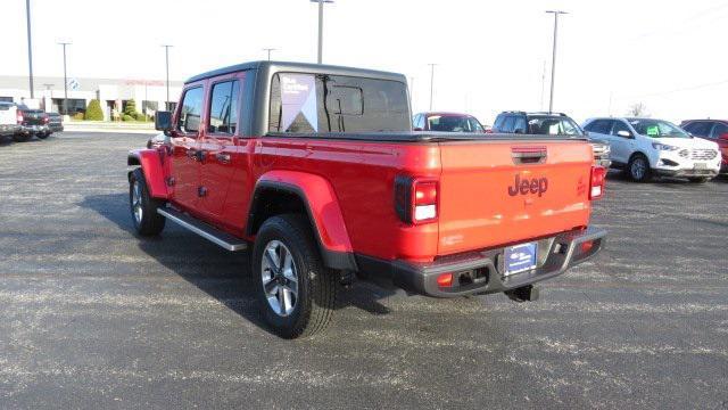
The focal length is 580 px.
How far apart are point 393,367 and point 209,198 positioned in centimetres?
253

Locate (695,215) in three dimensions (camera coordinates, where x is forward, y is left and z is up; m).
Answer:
(9.86, -5.60, -0.18)

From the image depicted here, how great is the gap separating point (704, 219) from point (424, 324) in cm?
714

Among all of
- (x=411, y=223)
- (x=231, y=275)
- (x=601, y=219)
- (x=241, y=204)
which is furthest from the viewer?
(x=601, y=219)

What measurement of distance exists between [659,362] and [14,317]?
469cm

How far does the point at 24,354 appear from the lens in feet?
12.6

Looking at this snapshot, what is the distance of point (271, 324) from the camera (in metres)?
4.28

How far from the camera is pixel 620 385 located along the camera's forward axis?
139 inches

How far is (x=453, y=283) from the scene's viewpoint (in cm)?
339

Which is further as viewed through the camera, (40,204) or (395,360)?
(40,204)

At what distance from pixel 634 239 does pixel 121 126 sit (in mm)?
49496

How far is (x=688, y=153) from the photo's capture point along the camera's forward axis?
558 inches

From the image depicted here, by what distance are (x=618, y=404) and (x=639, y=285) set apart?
2.71 meters

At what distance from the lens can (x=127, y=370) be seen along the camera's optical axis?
11.9ft

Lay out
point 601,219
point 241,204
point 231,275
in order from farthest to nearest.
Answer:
point 601,219 > point 231,275 > point 241,204

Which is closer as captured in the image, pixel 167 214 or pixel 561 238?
pixel 561 238

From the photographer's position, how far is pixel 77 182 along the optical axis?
12.6m

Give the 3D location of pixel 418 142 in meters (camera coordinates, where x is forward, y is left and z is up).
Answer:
(3.20, -0.30, 0.34)

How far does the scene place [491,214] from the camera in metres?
3.62

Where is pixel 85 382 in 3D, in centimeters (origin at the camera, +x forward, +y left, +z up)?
(348, 166, -105)

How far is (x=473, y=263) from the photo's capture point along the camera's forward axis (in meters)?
3.43

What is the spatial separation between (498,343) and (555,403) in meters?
0.89

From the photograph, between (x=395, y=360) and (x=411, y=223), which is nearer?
(x=411, y=223)
